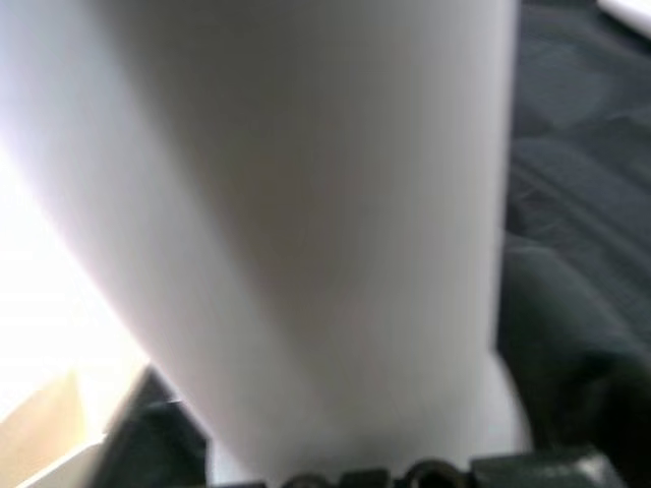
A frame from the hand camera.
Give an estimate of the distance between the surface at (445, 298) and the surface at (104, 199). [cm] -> 7.4 cm.
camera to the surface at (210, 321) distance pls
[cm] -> 8.9 cm.
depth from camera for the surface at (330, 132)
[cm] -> 7.2 cm.
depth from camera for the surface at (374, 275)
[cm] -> 8.6 cm.
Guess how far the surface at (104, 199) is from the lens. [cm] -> 8.2 cm.
